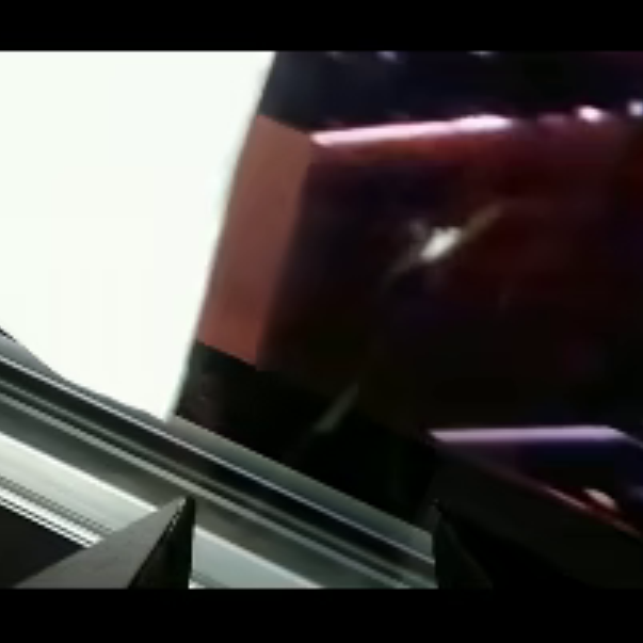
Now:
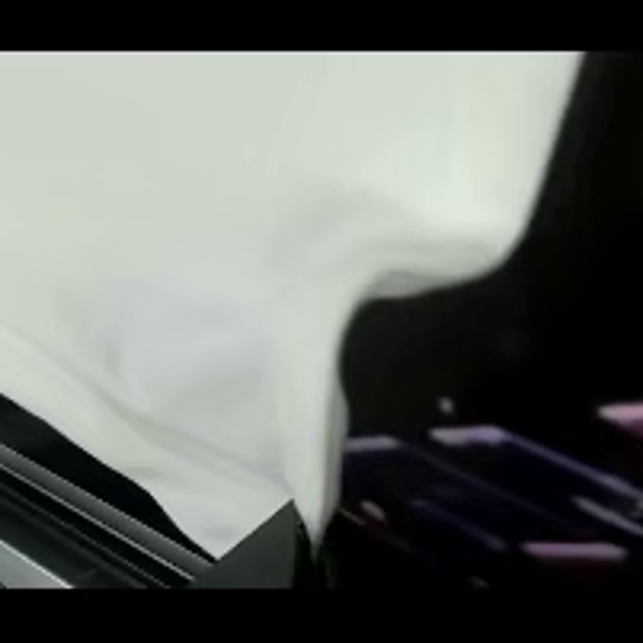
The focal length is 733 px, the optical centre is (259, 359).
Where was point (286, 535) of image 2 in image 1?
on the gripper
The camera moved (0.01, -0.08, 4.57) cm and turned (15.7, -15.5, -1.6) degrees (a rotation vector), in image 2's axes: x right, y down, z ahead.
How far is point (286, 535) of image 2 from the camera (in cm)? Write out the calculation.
Same point in image 1: it moves with the camera, so can't triangulate
Depth by eye: about 16.3 cm
